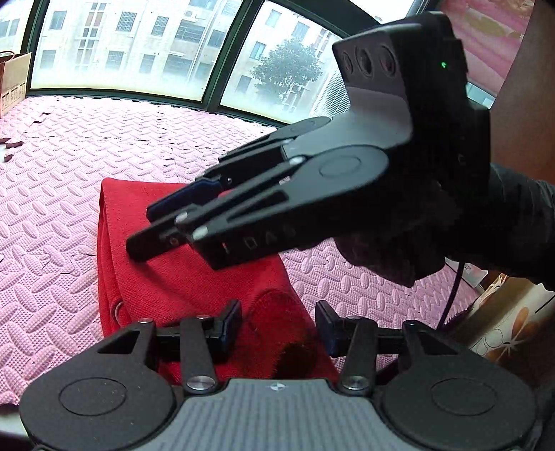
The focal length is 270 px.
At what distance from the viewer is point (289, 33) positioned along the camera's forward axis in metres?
0.669

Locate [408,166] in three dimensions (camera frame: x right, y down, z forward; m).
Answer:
(0.057, -0.027, 0.105)

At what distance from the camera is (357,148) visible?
0.372ft

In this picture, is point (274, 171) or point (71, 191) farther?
point (71, 191)

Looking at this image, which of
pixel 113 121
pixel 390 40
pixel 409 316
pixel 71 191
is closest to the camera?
pixel 390 40

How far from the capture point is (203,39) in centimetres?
59.9

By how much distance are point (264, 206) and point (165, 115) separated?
580mm

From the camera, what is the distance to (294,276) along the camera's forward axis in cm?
28.9

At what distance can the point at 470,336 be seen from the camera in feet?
1.367

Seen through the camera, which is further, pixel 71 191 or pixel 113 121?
pixel 113 121

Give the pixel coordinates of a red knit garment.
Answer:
(191, 277)

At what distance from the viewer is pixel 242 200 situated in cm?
12.1

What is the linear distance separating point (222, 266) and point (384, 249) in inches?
3.74

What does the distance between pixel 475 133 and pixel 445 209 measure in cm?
6.6

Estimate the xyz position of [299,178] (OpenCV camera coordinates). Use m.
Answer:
(0.009, -0.020, 0.110)

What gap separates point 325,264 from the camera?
0.333m

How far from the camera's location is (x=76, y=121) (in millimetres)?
389

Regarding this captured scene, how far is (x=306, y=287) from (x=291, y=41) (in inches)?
30.39

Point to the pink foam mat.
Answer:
[45,213]
